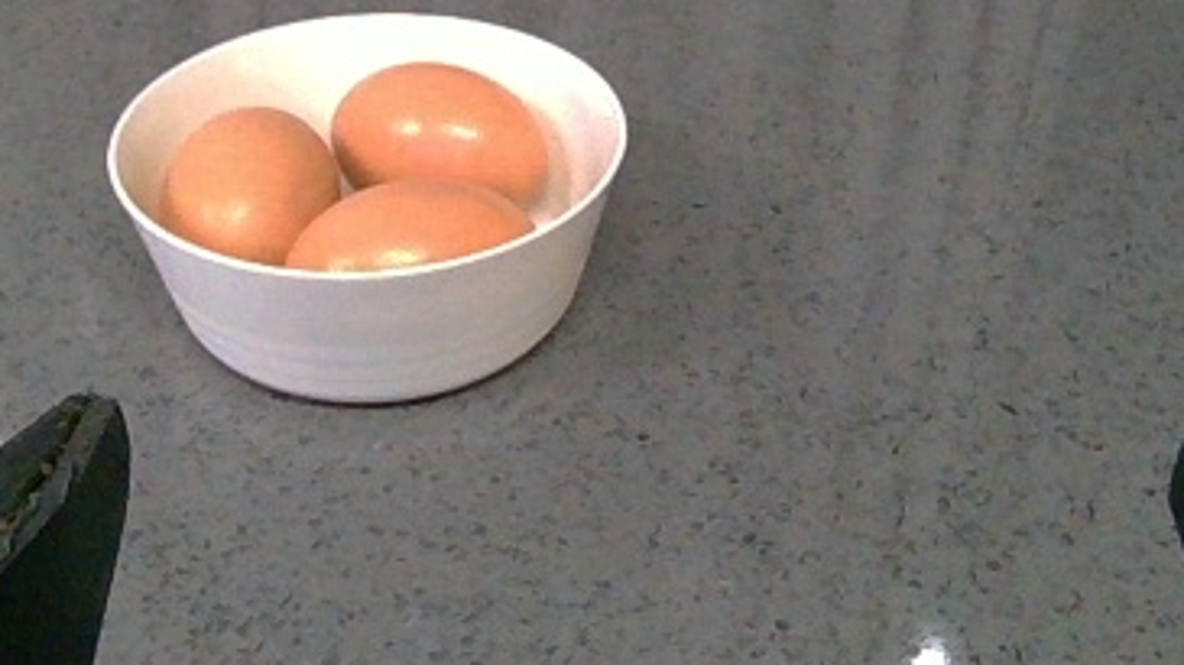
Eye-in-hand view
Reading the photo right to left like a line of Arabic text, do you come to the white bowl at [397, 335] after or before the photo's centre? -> After.
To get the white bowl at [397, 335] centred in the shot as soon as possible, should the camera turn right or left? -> Left.
